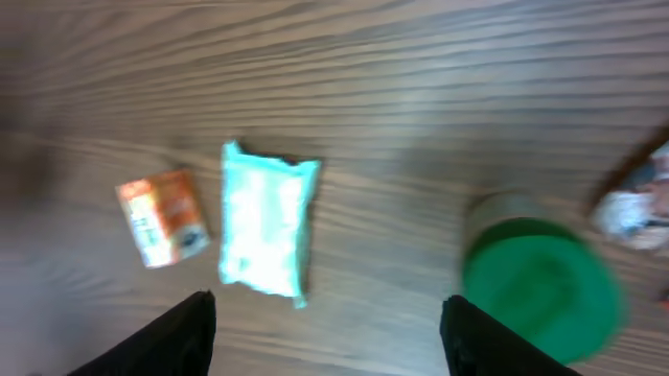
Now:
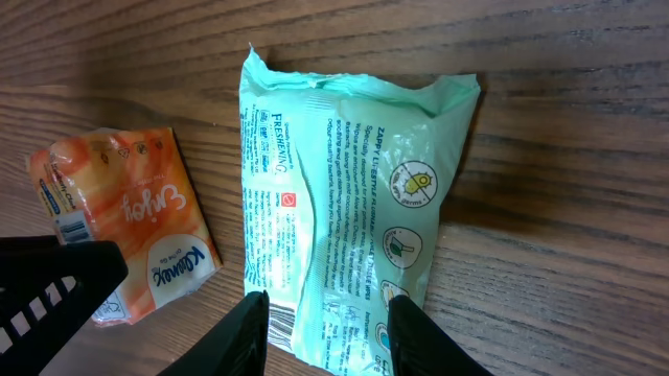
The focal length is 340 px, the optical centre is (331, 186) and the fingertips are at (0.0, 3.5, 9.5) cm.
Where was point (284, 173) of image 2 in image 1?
[244, 197]
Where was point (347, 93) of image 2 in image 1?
[269, 166]
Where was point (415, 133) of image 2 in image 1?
[294, 182]
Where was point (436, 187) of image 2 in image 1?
[303, 202]
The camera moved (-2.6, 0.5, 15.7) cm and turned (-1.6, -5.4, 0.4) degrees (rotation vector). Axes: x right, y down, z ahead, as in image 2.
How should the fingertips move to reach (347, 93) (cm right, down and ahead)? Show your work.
In image 1: (269, 166)
Lens distortion: small
Without the rotation = (269, 166) rotated by (1.6, 5.4, -0.4) degrees = (301, 157)
Shift in y = 157 - 93 = 64 px
Pixels from centre = 157 - 186 = -29 px
Depth = (focal length * move down - pixels from centre * move ahead) / shift = (340 * 0.5 - (-29) * 15.7) / 64 = (170 - (-455.3)) / 64 = 625.3 / 64 = 9.8 cm
Right of the camera = (x - centre x) * depth / focal length = (347 - 331) * 9.8 / 340 = 0.5 cm
Down from the camera = (y - centre y) * depth / focal length = (93 - 186) * 9.8 / 340 = -2.7 cm
Offset = (right, down, depth) - fingertips = (0.5, -2.7, 9.8) - (0.0, 3.5, 9.5) = (0.5, -6.2, 0.3) cm
If I closed now, would that point be between the fingertips? no
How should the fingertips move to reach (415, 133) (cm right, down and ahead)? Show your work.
In image 1: (294, 182)
Lens distortion: small
Without the rotation = (294, 182) rotated by (1.6, 5.4, -0.4) degrees = (326, 173)
Shift in x = 326 - 415 = -89 px
Pixels from centre = 326 - 331 = -5 px
Depth = (focal length * move right - pixels from centre * move ahead) / shift = (340 * (-2.6) - (-5) * 15.7) / (-89) = (-884 - (-78.5)) / (-89) = -805.5 / (-89) = 9.1 cm
Right of the camera = (x - centre x) * depth / focal length = (415 - 331) * 9.1 / 340 = 2.2 cm
Down from the camera = (y - centre y) * depth / focal length = (133 - 186) * 9.1 / 340 = -1.4 cm
Offset = (right, down, depth) - fingertips = (2.2, -1.4, 9.1) - (0.0, 3.5, 9.5) = (2.2, -4.9, -0.4) cm
If I closed now, would that point be between the fingertips? no
